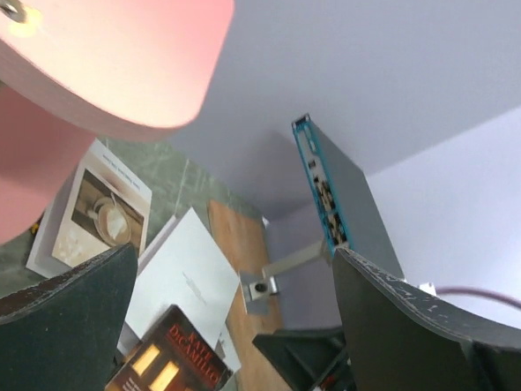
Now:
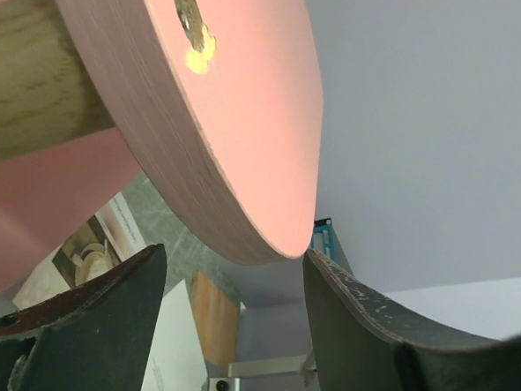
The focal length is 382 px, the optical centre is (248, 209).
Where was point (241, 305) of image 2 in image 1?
[264, 220]
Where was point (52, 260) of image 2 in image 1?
[71, 219]
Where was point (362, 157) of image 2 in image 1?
[318, 46]
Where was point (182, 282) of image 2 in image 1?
[191, 211]
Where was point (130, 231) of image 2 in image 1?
[132, 182]
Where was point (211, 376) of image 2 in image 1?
[248, 282]
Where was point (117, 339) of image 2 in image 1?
on the gripper
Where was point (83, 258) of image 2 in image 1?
[97, 211]
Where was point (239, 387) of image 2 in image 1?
[275, 283]
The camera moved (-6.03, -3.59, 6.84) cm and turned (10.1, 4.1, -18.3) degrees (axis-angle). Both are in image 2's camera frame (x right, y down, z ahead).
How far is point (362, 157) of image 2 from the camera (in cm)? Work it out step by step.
Match in image 1: (318, 46)
Lens distortion: small
Without the rotation = (318, 46) rotated by (-10.1, -4.1, 18.3) degrees = (322, 145)
Parallax in x = 322 − 362 = -40 px
Pixels from centre = 322 − 248 = 74 px
Depth = (focal length × move right − pixels from centre × move ahead) / parallax = (382 × (-6.03) − 74 × 6.84) / (-40) = (-2303.46 − 506.16) / (-40) = -2809.62 / (-40) = 70.2 cm
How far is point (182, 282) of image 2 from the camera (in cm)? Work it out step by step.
Match in image 1: (191, 211)
Lens distortion: small
Without the rotation = (191, 211) rotated by (-10.1, -4.1, 18.3) degrees = (154, 255)
Parallax in x = 154 − 182 = -28 px
Pixels from centre = 154 − 248 = -94 px
Depth = (focal length × move right − pixels from centre × move ahead) / parallax = (382 × (-6.03) − (-94) × 6.84) / (-28) = (-2303.46 − (-642.96)) / (-28) = -1660.5 / (-28) = 59.3 cm
